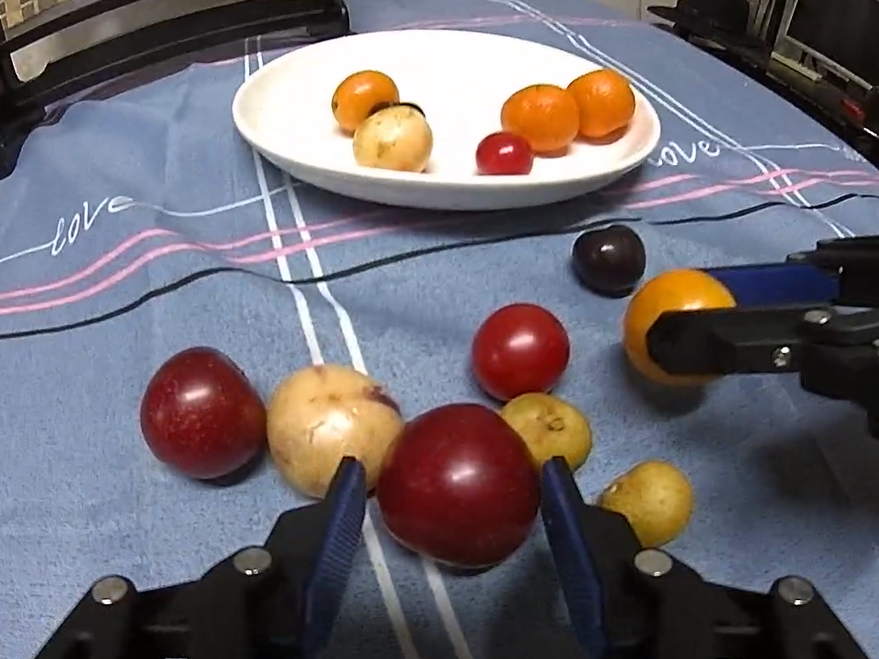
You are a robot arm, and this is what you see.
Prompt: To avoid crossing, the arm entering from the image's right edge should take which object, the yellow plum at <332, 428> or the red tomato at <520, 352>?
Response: the red tomato

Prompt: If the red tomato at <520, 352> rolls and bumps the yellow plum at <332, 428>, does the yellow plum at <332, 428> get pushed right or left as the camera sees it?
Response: left

